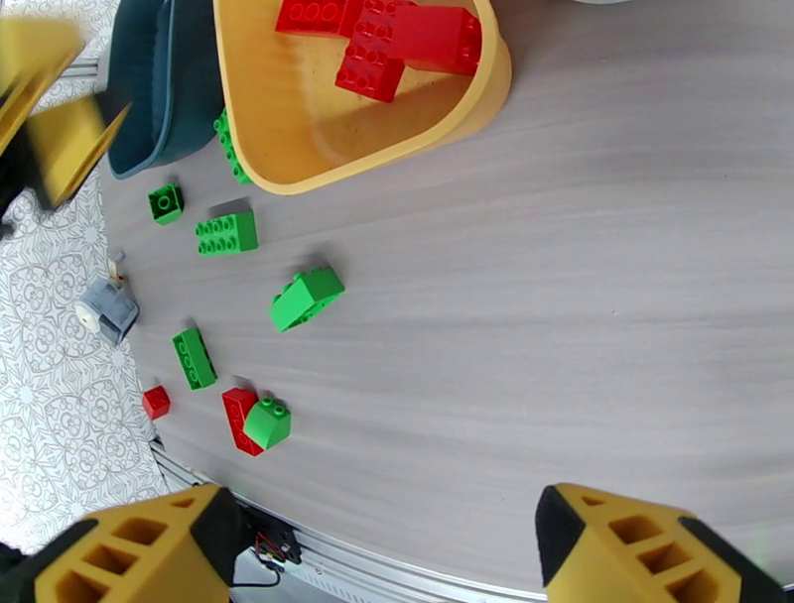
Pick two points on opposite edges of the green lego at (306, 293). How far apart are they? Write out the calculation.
Physical size ≈ 5.7 cm
Endpoints: (273, 322), (334, 271)
Apparent size = √((334 − 273)² + (322 − 271)²) = 80 px
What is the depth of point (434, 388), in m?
0.267
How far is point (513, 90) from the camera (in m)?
0.191
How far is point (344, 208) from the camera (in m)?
0.269
